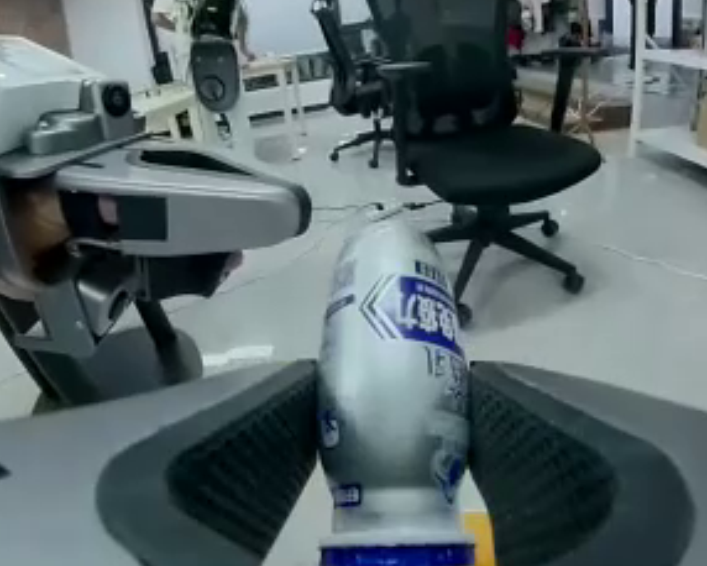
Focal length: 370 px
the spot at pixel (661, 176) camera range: 1.70 m
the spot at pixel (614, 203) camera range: 1.58 m
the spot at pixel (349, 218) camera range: 1.93 m
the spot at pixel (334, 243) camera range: 1.75 m
